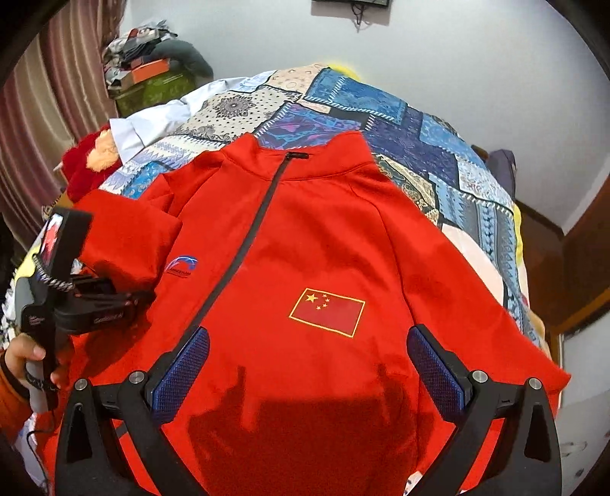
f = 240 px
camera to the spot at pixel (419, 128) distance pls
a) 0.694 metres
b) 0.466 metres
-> b)
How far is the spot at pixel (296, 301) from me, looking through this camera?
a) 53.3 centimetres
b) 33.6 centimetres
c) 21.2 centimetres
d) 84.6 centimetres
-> c)
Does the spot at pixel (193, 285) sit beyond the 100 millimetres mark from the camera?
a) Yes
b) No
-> a)
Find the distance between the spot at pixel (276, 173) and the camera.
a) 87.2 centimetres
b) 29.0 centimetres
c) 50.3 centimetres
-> b)
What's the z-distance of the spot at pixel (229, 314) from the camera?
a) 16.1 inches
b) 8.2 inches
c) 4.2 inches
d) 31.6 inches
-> b)
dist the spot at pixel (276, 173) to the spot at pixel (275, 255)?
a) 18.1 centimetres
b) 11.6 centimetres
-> b)
